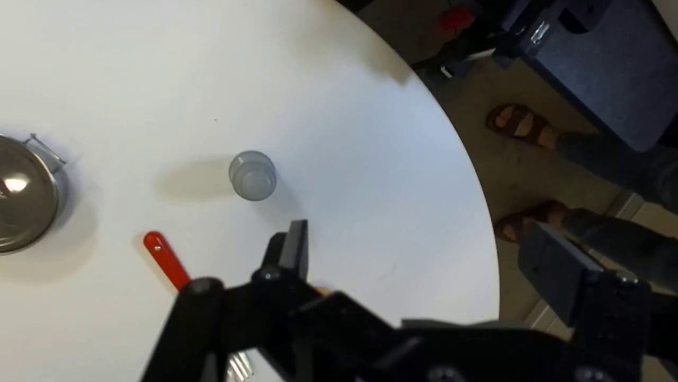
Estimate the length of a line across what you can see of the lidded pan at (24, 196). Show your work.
True span ≈ 9.6 cm
Edges: (33, 133), (33, 243)
Apparent span = 243 − 133 = 110 px
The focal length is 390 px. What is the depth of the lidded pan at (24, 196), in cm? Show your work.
Depth = focal length × true span ÷ apparent span = 390 × 9.6 ÷ 110 = 34.0 cm
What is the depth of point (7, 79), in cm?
33.3
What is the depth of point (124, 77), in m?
0.35
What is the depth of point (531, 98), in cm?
128.8
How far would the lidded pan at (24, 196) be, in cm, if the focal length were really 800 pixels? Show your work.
Depth = focal length × true span ÷ apparent span = 800 × 9.6 ÷ 110 = 69.8 cm
